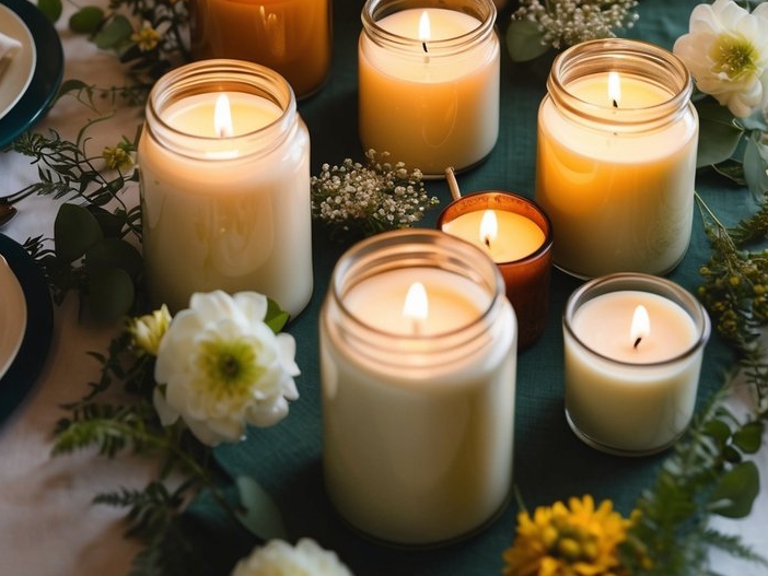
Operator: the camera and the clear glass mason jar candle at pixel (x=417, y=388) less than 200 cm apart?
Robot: yes
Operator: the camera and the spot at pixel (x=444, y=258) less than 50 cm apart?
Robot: no
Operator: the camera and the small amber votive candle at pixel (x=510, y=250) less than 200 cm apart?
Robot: yes
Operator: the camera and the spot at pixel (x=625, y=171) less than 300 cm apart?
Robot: yes
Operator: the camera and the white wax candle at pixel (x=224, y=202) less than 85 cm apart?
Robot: no
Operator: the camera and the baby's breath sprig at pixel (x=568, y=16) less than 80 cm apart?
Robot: no
